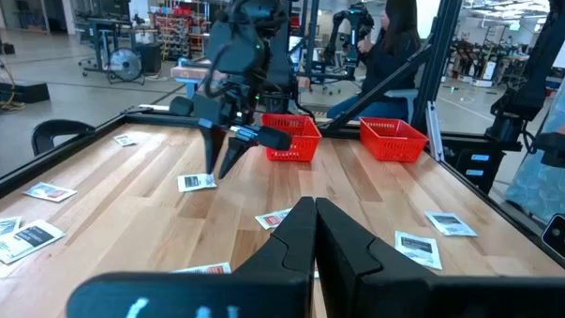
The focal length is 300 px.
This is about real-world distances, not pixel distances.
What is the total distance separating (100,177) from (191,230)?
0.728 ft

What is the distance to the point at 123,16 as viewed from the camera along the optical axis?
4.084 meters

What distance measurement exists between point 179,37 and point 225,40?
164.38 inches

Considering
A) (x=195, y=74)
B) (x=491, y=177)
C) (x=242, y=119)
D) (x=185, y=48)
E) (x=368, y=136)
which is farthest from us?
(x=185, y=48)

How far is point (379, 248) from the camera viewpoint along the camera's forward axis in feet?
0.222

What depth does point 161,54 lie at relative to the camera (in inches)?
163.12

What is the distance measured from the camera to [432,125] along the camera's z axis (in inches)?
27.63

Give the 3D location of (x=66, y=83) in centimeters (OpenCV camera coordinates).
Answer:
(-274.8, -96.4, 390.2)

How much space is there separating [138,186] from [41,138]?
10.89 inches

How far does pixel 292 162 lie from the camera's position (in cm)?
61.1

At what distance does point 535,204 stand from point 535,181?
0.176 metres

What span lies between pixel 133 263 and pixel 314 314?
0.655 feet

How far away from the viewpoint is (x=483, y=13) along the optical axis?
3.271m

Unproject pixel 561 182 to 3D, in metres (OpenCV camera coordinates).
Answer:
(1.891, 0.159, 1.978)

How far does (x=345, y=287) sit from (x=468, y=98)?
376.1cm

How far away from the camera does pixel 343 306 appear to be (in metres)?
0.070

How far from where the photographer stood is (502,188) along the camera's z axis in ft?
8.003

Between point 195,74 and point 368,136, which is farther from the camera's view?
point 195,74

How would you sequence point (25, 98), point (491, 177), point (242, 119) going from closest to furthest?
point (242, 119) < point (491, 177) < point (25, 98)

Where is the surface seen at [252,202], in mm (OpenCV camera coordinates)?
(-45, 66, 462)

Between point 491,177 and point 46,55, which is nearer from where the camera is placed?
point 491,177

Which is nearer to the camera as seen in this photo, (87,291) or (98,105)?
(87,291)

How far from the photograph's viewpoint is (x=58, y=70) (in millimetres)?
4049
